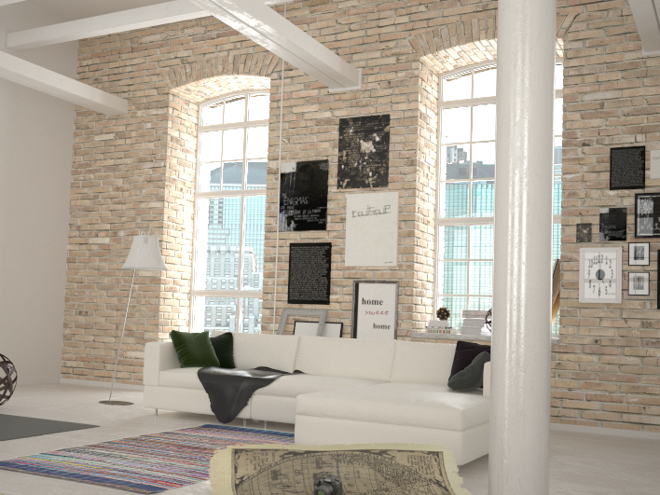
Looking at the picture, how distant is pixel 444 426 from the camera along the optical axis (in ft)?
16.9

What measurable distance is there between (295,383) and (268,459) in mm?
2255

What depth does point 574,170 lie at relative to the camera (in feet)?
26.7

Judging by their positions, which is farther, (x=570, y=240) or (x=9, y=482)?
(x=570, y=240)

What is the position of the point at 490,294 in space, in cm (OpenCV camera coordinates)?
(170, 50, 905)

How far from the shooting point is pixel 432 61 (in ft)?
29.7

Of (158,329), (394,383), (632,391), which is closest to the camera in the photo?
(394,383)

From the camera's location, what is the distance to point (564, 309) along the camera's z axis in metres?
8.04

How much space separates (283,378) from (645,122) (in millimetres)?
4054

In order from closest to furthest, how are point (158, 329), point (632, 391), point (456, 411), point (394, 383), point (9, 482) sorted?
point (9, 482), point (456, 411), point (394, 383), point (632, 391), point (158, 329)

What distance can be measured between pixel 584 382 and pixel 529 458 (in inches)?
188

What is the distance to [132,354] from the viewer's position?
10108 mm

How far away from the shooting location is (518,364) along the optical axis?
3.43m

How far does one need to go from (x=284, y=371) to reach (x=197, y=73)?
13.9 feet

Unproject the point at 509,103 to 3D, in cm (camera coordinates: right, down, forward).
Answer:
(74, -59, 356)

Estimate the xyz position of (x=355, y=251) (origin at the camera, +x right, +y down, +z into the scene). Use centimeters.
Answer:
(27, 4, 896)

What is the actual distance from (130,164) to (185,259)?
4.58ft

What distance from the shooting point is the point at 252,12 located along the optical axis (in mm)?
7058

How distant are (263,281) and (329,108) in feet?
6.81

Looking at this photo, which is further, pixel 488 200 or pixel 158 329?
pixel 158 329

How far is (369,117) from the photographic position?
906 centimetres

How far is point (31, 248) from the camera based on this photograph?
1013cm

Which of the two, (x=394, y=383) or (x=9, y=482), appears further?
(x=394, y=383)
